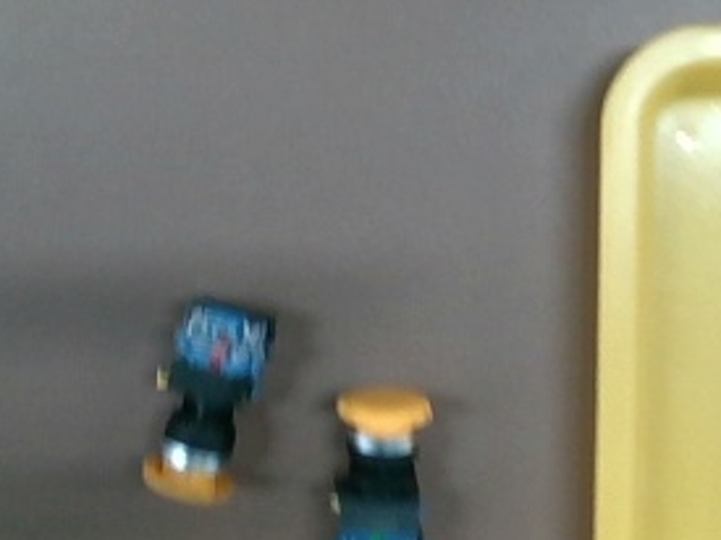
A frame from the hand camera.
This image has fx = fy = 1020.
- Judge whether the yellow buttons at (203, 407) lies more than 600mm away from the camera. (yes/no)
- no
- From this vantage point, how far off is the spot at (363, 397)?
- 417mm
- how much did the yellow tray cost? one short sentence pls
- I can't tell its price from a photo.
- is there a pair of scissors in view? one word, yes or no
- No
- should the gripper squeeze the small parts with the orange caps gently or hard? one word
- Gently
